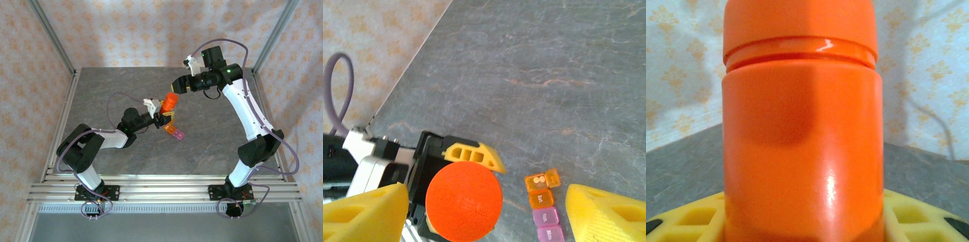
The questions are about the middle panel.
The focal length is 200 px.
> Side offset from my fingertips to the containers at pixel (543, 207)?
[A] left 9.9 centimetres [B] right 9.9 centimetres
B
> As viewed from the wrist camera, by how much is the containers at pixel (543, 207) above or below the gripper's line?
[A] down 21.4 centimetres [B] up 21.4 centimetres
A
> Measured only along the gripper's pointing direction, how far away from the fingertips is the containers at pixel (543, 207)?
[A] 27.1 centimetres [B] 43.3 centimetres [C] 17.0 centimetres
C
